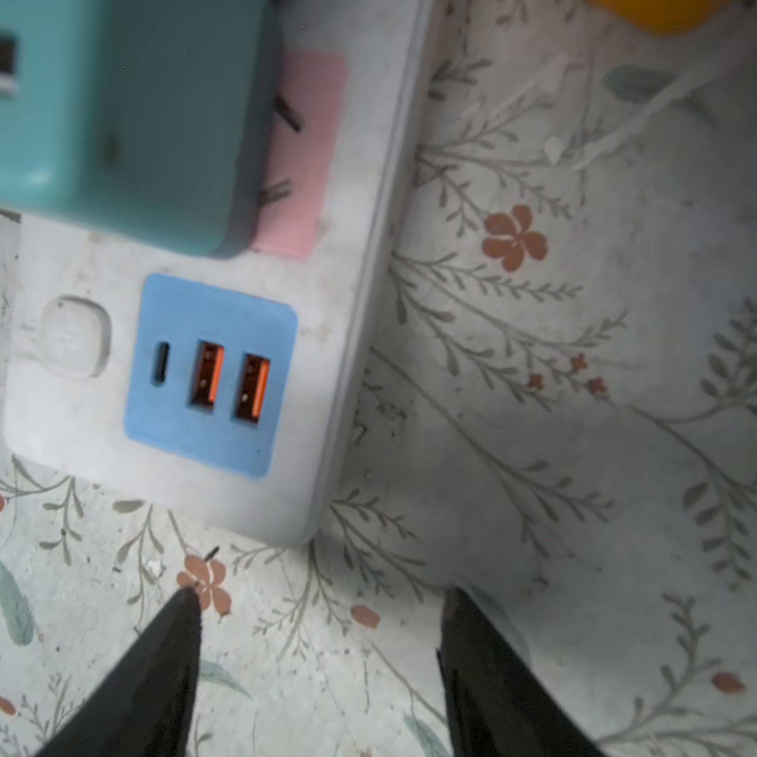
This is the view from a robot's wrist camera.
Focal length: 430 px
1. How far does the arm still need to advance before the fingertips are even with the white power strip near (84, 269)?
About 26 mm.
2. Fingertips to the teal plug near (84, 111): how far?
About 95 mm.
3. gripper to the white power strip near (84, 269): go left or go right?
Left.
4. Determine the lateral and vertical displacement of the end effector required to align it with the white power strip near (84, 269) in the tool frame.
51 mm left and 66 mm up.
